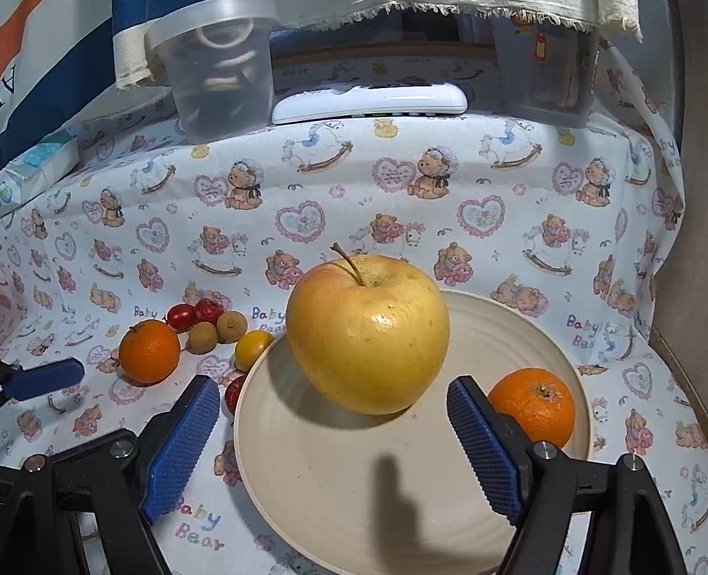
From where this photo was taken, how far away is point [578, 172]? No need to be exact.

8 inches

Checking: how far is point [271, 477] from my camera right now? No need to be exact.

6 inches

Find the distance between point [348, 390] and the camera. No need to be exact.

6 inches

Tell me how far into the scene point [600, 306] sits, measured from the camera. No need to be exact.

9 inches

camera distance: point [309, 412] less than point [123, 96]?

yes

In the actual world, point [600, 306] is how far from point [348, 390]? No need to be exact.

8 inches

